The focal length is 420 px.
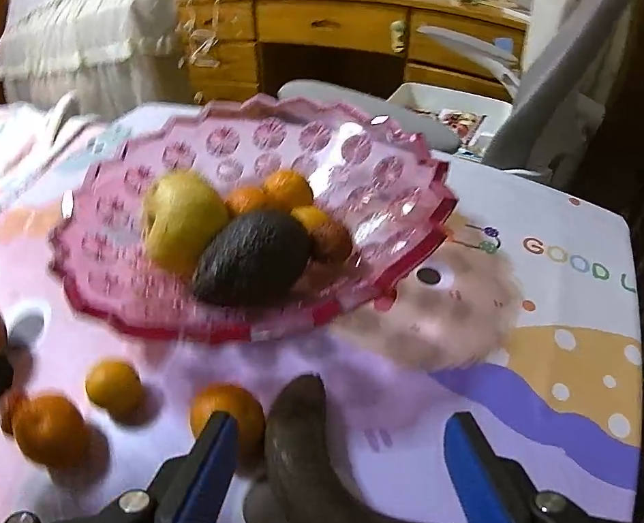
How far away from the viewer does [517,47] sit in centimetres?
86.5

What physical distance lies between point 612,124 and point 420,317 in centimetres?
62.7

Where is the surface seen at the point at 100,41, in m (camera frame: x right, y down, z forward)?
(-0.889, -0.912, 1.341)

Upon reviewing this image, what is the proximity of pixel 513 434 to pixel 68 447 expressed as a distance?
0.828 ft

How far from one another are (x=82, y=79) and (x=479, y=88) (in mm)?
1595

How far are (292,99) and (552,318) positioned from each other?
288 mm

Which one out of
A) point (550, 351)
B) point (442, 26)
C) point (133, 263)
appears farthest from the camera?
point (442, 26)

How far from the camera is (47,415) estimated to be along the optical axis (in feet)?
0.60

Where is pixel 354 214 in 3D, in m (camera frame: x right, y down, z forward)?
(0.024, -0.036, 0.320)

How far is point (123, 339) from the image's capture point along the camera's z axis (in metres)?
0.26

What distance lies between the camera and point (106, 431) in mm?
213

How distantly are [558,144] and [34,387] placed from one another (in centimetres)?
65.3

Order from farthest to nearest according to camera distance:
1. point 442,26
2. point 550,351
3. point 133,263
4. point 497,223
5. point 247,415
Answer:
point 442,26 → point 497,223 → point 133,263 → point 550,351 → point 247,415

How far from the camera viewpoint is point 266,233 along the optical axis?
24.5 centimetres

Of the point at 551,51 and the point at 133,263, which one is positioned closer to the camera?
the point at 133,263

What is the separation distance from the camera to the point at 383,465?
19.8cm

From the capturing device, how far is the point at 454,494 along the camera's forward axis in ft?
0.60

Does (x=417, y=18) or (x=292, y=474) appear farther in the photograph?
(x=417, y=18)

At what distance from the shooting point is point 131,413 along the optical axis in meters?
0.22

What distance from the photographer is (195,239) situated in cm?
25.6

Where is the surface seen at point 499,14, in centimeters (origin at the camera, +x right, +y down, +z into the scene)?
(44.6, -66.1, 87.9)

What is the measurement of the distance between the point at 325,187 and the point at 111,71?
155.5 centimetres

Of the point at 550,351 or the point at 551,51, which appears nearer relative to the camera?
the point at 550,351
